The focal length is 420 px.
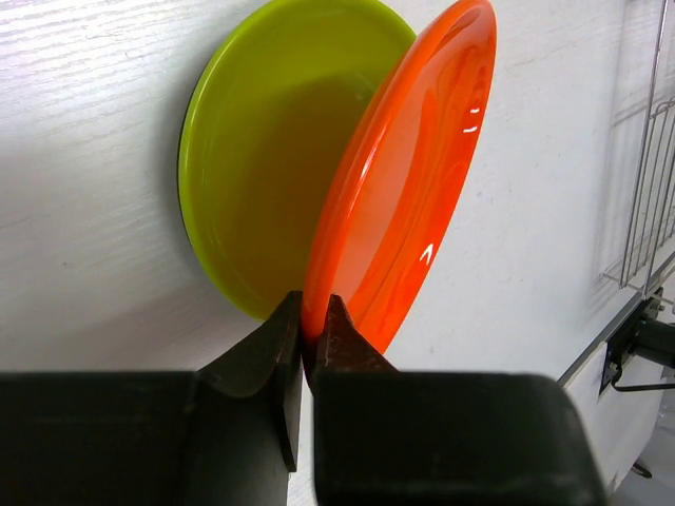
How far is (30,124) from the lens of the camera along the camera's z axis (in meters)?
0.133

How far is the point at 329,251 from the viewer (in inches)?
4.08

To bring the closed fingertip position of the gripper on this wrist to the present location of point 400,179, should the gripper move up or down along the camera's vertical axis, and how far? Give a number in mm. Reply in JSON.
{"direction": "up", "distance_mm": 52}

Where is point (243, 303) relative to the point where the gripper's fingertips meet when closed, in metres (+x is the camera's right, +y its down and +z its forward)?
(-0.029, 0.002, 0.018)

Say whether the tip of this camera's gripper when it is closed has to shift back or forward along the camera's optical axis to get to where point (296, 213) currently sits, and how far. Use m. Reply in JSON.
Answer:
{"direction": "forward", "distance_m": 0.034}

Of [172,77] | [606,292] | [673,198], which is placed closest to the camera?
[172,77]

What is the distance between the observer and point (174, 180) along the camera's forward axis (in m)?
0.166

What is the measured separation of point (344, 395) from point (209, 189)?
132 mm

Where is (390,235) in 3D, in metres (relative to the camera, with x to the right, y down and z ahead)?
(0.029, -0.010, 0.198)

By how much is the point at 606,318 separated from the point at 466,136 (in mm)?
498

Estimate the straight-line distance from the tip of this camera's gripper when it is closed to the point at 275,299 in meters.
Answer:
0.033

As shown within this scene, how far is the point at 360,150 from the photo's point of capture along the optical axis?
10.0 centimetres

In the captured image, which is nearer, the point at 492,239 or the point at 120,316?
the point at 120,316

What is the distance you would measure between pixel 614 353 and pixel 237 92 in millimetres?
673

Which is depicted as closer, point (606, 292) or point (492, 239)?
point (492, 239)

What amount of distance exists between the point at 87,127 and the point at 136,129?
0.016m

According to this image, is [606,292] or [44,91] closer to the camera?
[44,91]

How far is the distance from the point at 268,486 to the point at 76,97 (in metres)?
0.137

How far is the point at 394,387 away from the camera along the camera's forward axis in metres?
0.033

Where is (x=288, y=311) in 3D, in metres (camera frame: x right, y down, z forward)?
(-0.012, 0.016, 0.122)

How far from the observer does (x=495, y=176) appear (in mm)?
305

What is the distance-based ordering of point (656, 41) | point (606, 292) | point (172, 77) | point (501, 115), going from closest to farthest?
1. point (172, 77)
2. point (501, 115)
3. point (656, 41)
4. point (606, 292)

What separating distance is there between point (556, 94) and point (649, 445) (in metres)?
1.200

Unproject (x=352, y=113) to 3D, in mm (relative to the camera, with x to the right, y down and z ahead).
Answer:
(10, -65, 186)

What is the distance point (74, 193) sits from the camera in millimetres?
146

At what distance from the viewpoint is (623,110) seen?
0.412 metres

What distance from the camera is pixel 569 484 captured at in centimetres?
2.9
